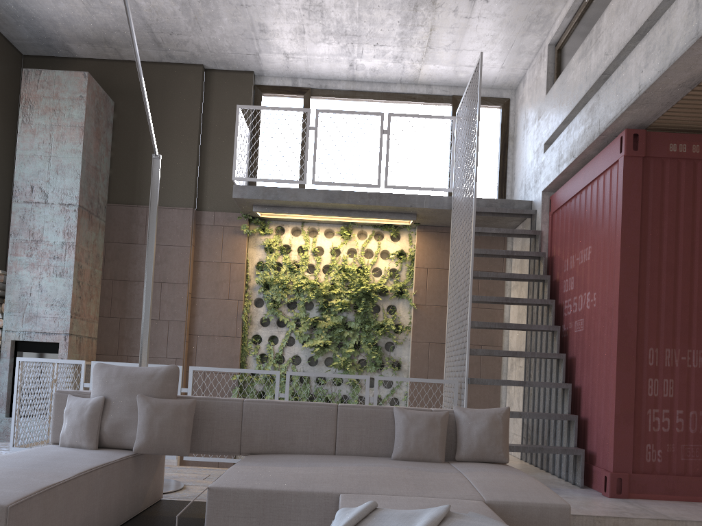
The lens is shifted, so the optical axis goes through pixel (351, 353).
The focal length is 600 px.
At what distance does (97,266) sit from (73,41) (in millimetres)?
2898

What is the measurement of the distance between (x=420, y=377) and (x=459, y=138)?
3026 millimetres

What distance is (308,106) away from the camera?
838 centimetres

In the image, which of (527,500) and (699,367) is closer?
(527,500)

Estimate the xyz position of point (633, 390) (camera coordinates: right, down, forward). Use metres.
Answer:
(2.35, 0.31, 4.99)

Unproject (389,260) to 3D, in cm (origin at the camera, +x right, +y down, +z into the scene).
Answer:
(53, -128, 830)

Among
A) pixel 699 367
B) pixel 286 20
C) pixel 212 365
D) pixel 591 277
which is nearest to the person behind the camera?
pixel 699 367

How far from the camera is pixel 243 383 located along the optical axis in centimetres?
822

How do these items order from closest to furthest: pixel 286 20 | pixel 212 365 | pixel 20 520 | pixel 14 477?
1. pixel 20 520
2. pixel 14 477
3. pixel 286 20
4. pixel 212 365

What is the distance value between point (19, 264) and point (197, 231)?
2197 mm

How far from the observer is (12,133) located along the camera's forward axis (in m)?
8.01

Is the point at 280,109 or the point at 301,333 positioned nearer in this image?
the point at 280,109

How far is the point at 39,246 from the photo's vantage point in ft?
23.7

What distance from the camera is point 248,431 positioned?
392 cm

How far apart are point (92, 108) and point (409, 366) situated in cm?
518

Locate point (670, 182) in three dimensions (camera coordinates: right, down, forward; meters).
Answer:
(2.71, -1.45, 5.09)

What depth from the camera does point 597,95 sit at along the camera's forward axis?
5.46 meters

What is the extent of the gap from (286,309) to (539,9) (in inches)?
183

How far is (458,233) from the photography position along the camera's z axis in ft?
22.0

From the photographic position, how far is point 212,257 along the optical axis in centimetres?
815

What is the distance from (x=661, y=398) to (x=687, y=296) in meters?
0.88

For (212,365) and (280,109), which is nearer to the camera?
(280,109)

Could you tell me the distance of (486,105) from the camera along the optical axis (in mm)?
8407
